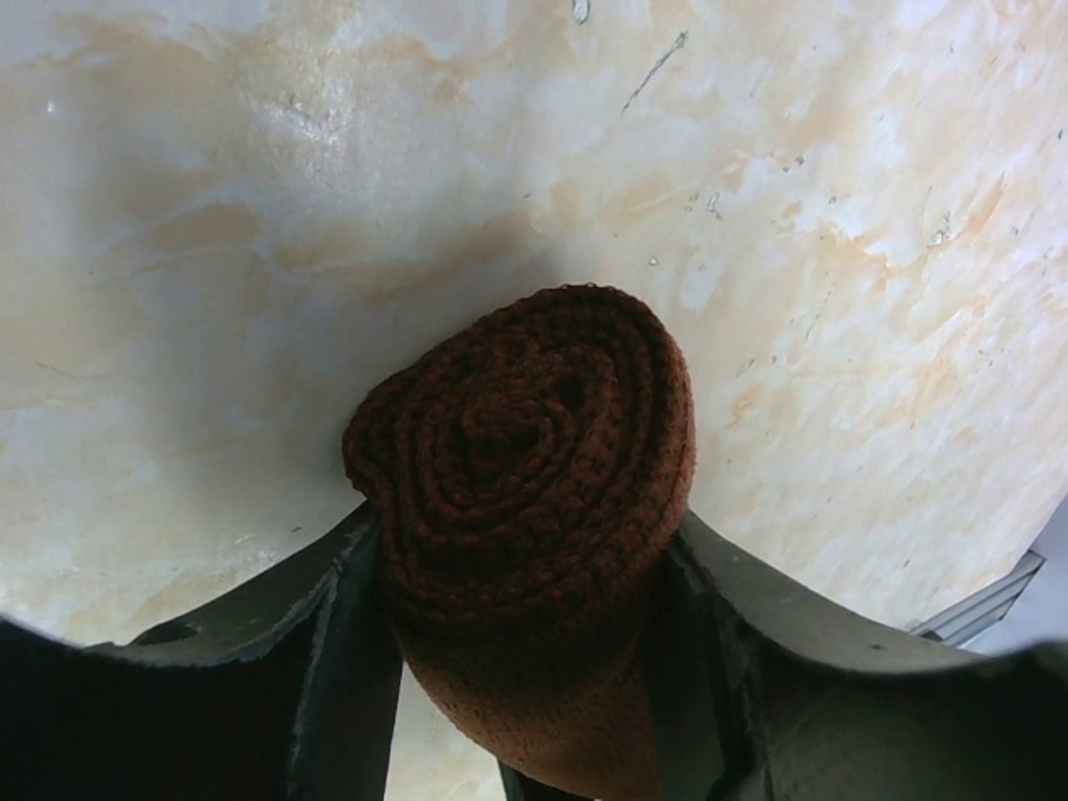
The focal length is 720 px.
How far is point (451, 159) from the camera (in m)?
0.12
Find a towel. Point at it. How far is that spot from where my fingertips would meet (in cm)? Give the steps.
Where the fingertips would meet: pixel (519, 494), depth ≈ 14.9 cm
Towel: pixel (519, 443), depth ≈ 12.1 cm
Forward = object depth − fingertip depth = 12.1 − 14.9 = -2.8 cm
Right of the fingertips ≈ 0.0 cm
Down from the fingertips ≈ -1.2 cm
Total distance = √(forward² + right² + down²) = √((-2.8)² + 0.0² + (-1.2)²) = 3.0 cm
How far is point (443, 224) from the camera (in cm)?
12.4
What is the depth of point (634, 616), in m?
0.11
